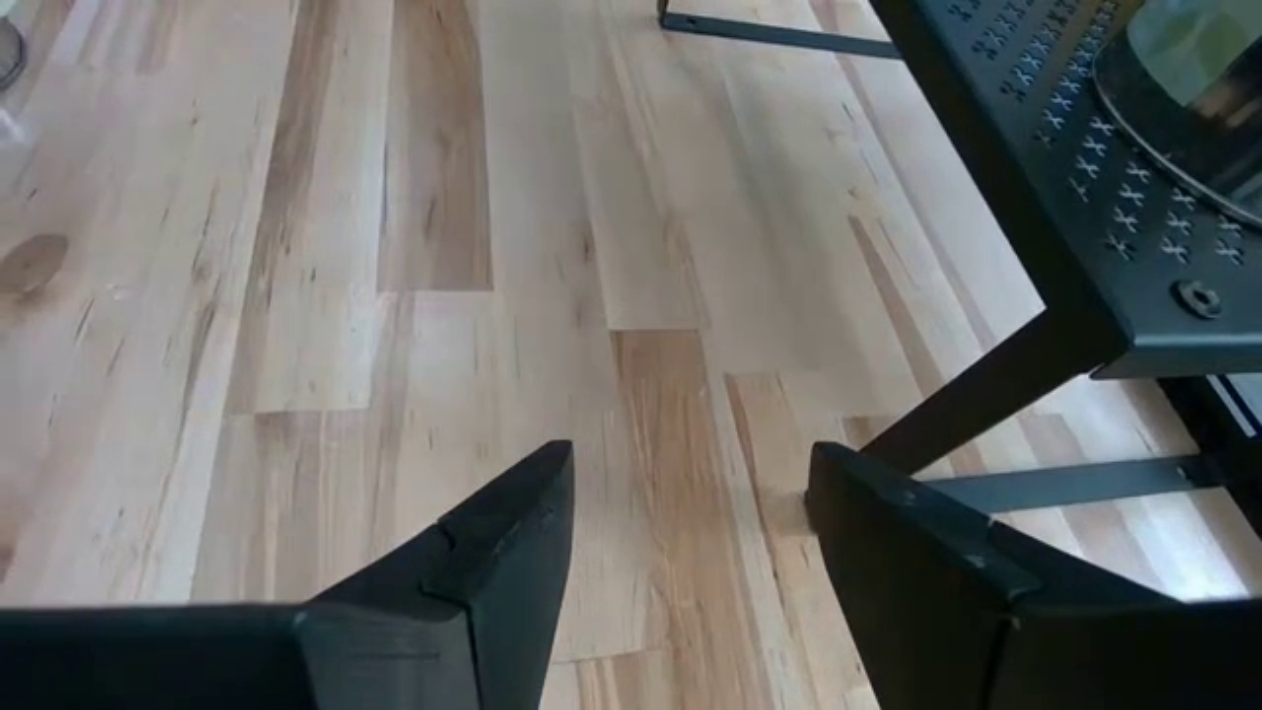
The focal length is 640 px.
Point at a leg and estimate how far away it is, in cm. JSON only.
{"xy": [1050, 352], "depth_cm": 13.0}
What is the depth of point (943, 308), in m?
0.309
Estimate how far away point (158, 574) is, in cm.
17.8
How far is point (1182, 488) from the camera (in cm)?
28.2
